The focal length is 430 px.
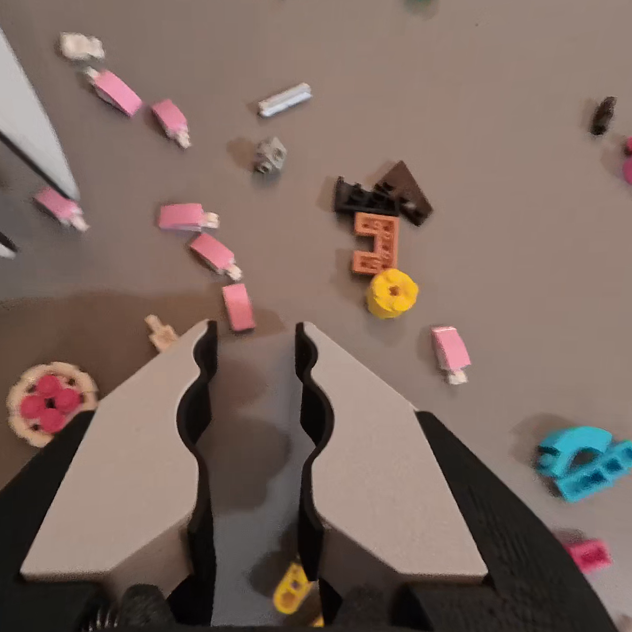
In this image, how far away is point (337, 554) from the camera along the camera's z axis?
2.63 inches

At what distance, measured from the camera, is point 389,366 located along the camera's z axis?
16.5 cm

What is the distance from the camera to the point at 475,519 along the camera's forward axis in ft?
0.235

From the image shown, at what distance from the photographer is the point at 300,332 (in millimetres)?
127

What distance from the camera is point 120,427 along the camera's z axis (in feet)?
0.274

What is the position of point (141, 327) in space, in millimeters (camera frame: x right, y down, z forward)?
(-65, 5, 151)

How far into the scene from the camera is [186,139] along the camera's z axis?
0.173m

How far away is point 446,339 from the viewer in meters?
0.167

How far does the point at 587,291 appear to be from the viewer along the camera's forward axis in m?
0.190

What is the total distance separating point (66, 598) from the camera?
0.052m

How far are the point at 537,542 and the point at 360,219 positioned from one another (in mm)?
128

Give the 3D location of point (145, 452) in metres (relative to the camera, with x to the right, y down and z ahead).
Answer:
(-0.034, 0.027, 0.078)

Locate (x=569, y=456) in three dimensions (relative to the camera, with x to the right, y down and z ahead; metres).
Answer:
(0.086, 0.051, 0.159)
